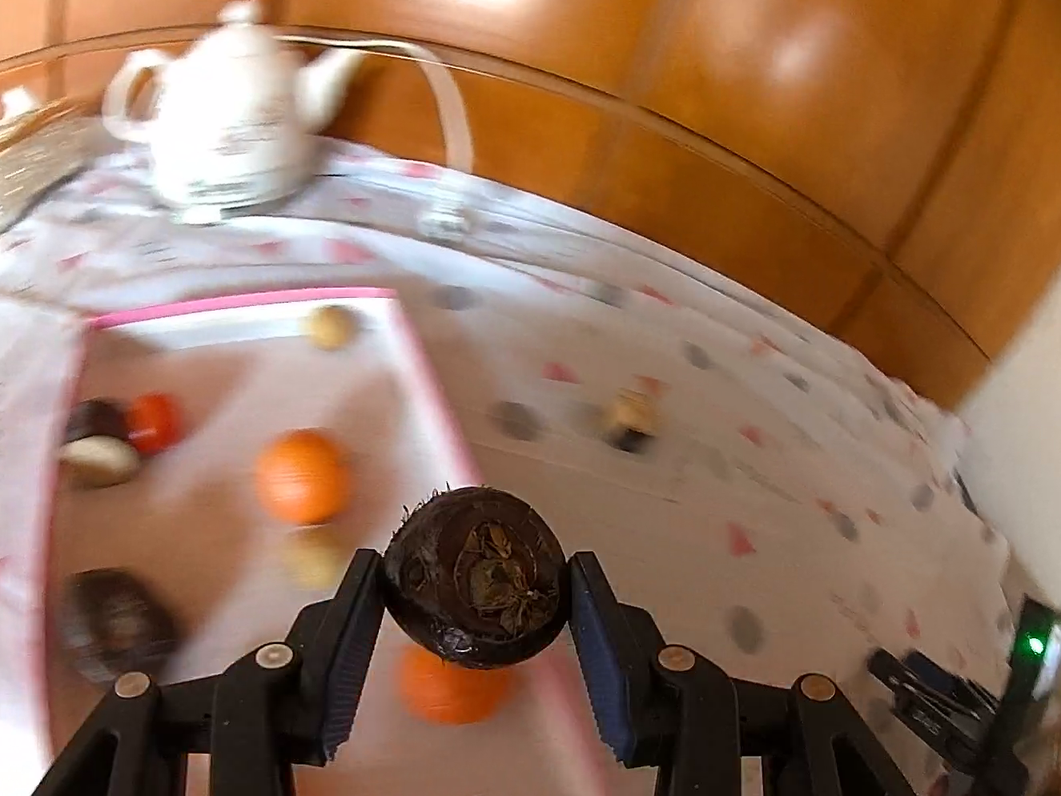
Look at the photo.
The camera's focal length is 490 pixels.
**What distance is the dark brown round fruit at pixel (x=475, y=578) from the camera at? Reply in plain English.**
The dark brown round fruit at pixel (x=475, y=578) sits 10.2 centimeters from the camera.

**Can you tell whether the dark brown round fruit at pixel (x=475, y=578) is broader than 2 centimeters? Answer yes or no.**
Yes

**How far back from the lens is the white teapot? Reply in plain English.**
In camera coordinates, the white teapot has a depth of 29.0 centimeters.

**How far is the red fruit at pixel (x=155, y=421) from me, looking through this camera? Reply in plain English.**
The camera is separated from the red fruit at pixel (x=155, y=421) by 19.2 centimeters.

